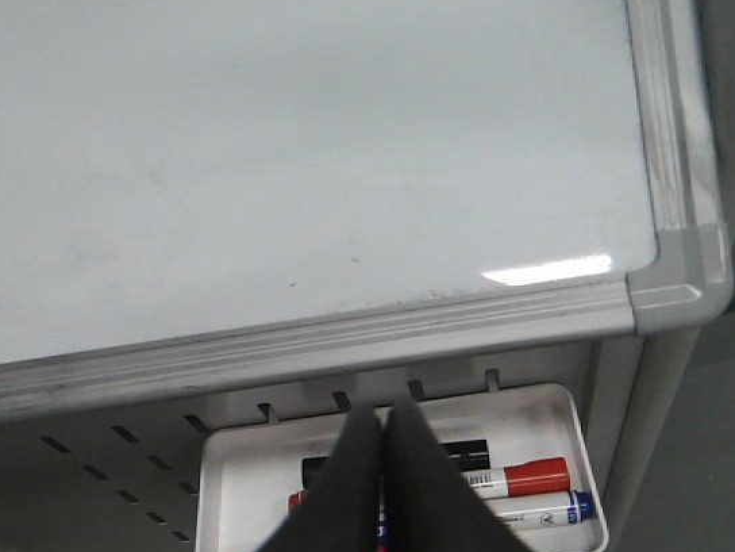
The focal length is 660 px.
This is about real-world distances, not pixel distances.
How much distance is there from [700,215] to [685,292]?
0.95 inches

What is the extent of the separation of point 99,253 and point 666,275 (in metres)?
0.184

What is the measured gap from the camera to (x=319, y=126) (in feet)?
0.703

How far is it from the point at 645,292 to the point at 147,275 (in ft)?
0.530

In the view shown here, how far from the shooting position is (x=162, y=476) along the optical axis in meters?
0.426

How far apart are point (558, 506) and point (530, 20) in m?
0.230

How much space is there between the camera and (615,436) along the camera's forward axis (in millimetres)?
389

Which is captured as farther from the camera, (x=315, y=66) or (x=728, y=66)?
(x=315, y=66)

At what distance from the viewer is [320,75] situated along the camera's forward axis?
0.696 feet

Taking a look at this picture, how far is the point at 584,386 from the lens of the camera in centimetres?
34.9

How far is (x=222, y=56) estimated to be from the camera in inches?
8.42

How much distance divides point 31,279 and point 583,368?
0.250 metres

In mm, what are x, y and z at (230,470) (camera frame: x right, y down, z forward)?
(-76, 107, 370)

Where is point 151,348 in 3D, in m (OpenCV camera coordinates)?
(-0.072, 0.024, 0.224)

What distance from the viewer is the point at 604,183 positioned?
20.7 centimetres

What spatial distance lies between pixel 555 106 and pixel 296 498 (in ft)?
0.800

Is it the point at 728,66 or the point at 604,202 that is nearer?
the point at 728,66

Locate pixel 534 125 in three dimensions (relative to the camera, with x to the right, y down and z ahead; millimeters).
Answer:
(53, -48, 208)

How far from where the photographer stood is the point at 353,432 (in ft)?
0.331

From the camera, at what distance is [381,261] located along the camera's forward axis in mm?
216

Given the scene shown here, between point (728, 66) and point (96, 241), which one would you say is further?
point (96, 241)
